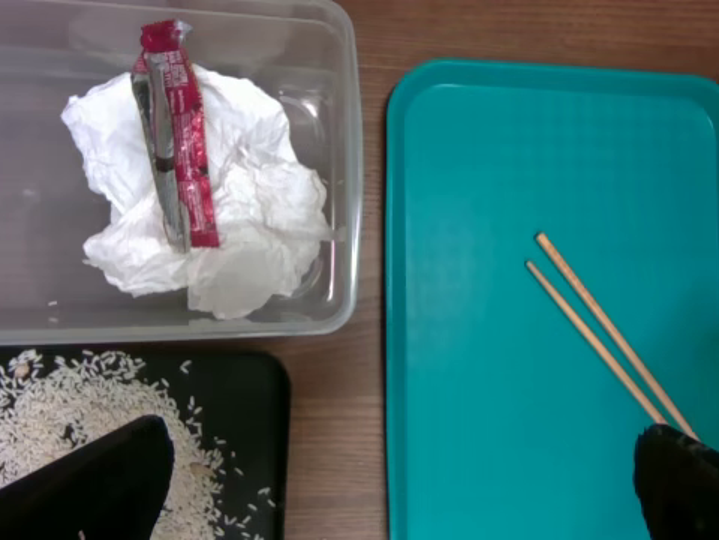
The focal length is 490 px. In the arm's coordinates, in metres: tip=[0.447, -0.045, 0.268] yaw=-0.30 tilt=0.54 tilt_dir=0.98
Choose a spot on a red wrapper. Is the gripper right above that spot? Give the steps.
Red wrapper: at (162, 57)
Spot straight below the gripper: (340, 336)
Gap right in the image: about -0.100 m
Gap up in the image: about 0.150 m
Image right, in the arm's axes = (cos(yaw), sin(yaw)) = (cos(-0.30), sin(-0.30)) = (0.955, -0.296)
Image up, in the arm's axes = (-sin(yaw), cos(yaw)) = (0.296, 0.955)
Move = gap right * image right + gap up * image up = -0.100 * (0.955, -0.296) + 0.150 * (0.296, 0.955) = (-0.051, 0.173) m
Target = tip + move = (0.447, -0.045) + (-0.051, 0.173) = (0.396, 0.128) m
Distance to move = sqrt((-0.051)^2 + 0.173^2) = 0.180 m
Lined up (within 0.02 m)? 0.180 >= 0.02, so no
